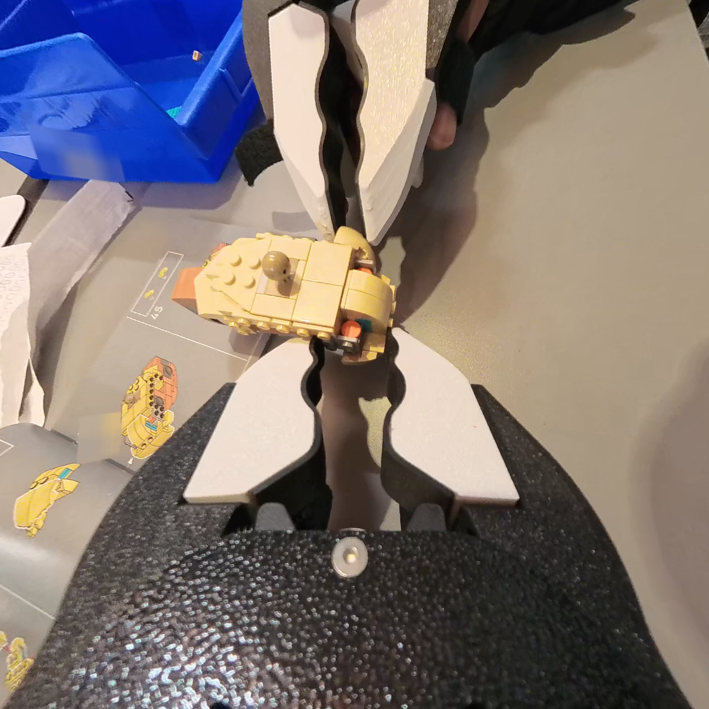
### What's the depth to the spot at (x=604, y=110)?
18.3 cm

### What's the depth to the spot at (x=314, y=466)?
7.2 cm

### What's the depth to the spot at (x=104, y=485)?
14.8 cm

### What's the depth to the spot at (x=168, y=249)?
24.0 cm

